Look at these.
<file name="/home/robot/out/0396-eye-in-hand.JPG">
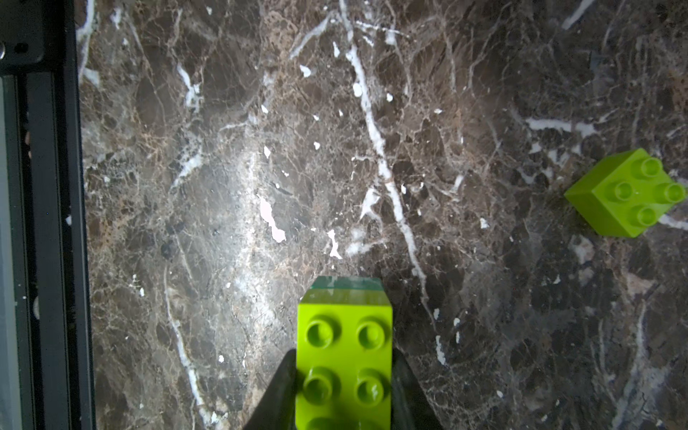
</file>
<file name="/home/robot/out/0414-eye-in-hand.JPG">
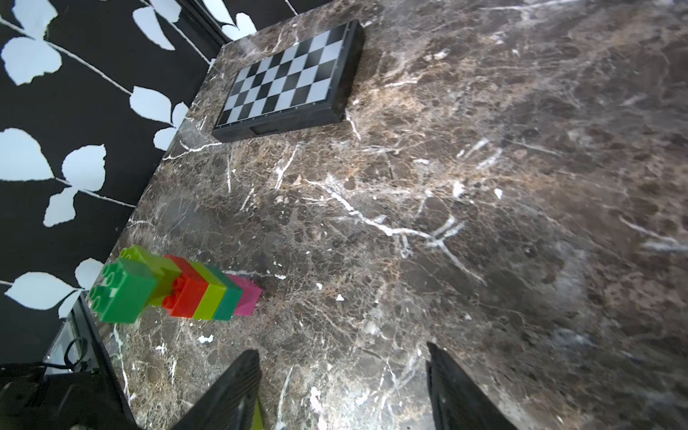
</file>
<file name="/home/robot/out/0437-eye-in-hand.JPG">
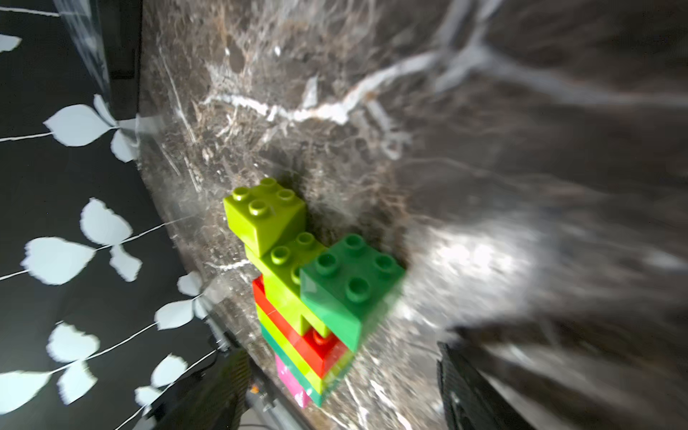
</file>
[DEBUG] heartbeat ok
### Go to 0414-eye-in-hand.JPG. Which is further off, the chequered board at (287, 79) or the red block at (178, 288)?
the chequered board

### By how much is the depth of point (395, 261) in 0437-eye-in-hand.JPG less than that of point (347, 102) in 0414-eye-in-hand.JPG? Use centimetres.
23 centimetres

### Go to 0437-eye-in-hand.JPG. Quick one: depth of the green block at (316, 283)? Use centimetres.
~9 centimetres

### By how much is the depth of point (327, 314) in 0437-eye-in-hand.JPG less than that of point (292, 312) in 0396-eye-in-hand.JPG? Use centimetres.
7 centimetres

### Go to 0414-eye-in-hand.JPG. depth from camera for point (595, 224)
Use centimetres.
~16 centimetres

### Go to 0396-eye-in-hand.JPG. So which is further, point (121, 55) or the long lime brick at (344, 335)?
point (121, 55)

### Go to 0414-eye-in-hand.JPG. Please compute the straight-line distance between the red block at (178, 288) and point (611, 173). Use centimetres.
~34 centimetres

